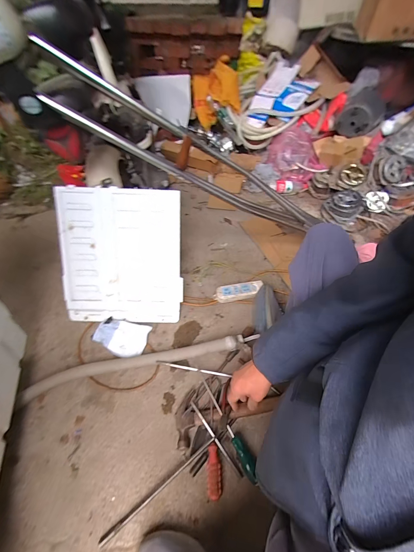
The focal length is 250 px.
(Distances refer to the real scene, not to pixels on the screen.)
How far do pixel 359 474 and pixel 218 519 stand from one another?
0.483m

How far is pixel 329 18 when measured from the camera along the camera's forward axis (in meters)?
1.285

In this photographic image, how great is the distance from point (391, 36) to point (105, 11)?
3.826ft

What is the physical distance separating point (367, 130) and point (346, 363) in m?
1.303

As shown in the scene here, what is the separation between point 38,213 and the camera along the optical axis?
45.58 inches

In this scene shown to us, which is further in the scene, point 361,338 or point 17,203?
point 17,203

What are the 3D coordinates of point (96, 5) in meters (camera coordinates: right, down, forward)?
(-0.412, -1.003, 0.935)

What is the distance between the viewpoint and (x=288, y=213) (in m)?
0.842

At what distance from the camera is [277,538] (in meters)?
0.261

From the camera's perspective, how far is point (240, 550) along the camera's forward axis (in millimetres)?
475

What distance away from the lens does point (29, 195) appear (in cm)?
126.0

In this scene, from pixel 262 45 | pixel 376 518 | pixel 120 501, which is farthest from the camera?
pixel 262 45

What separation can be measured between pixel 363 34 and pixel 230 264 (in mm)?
1108

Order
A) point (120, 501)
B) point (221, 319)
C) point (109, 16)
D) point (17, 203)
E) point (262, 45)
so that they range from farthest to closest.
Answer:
point (262, 45) > point (17, 203) > point (109, 16) > point (221, 319) > point (120, 501)

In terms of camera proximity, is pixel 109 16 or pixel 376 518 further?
pixel 109 16

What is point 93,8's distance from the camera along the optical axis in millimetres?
938

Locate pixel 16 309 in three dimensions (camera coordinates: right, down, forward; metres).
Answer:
(-0.653, 0.114, 0.862)

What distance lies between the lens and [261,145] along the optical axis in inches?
55.27

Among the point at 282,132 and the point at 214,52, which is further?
the point at 214,52

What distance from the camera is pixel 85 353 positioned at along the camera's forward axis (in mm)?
758

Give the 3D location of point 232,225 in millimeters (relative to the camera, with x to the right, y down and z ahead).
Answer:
(116, -228, 1128)

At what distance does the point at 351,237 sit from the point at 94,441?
3.775ft

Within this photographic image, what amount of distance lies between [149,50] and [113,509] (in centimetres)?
192.8
